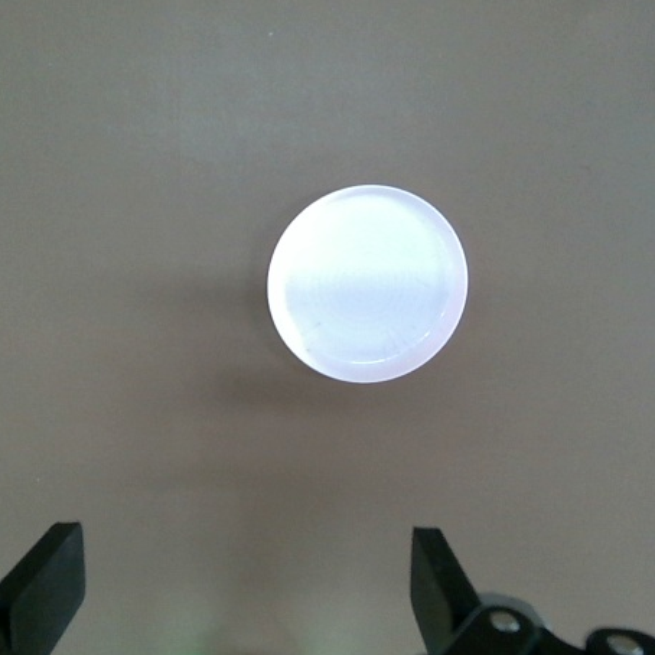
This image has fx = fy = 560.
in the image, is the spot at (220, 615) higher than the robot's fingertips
No.
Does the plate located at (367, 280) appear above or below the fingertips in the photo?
The plate located at (367, 280) appears above the fingertips in the photo.
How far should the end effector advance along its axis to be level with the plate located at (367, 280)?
About 371 millimeters.
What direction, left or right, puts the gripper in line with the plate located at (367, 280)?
Should be right.
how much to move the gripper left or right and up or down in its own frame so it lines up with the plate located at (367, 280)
It's 87 millimeters to the right and 70 millimeters up in the gripper's frame.
